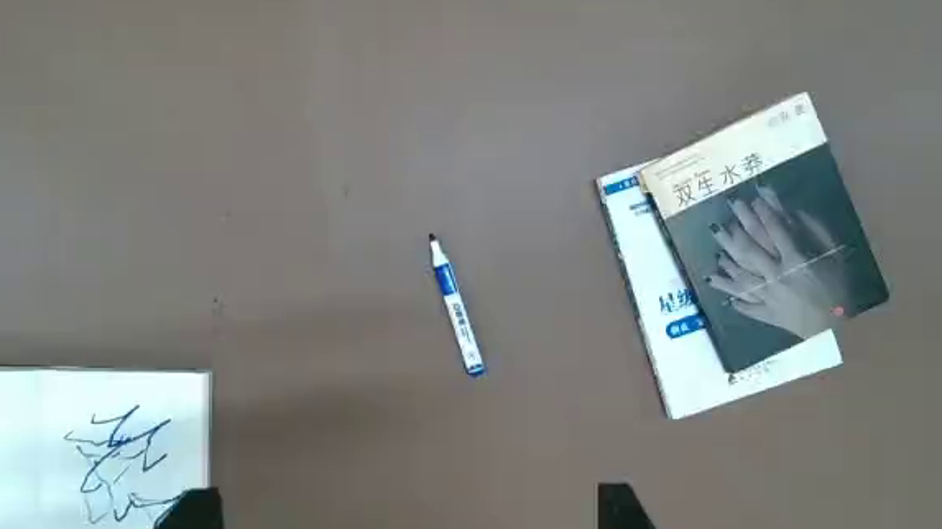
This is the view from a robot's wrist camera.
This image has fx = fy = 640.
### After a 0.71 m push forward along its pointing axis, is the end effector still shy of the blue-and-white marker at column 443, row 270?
No

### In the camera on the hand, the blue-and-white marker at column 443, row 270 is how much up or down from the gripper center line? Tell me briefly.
Target offset 0.001 m up.

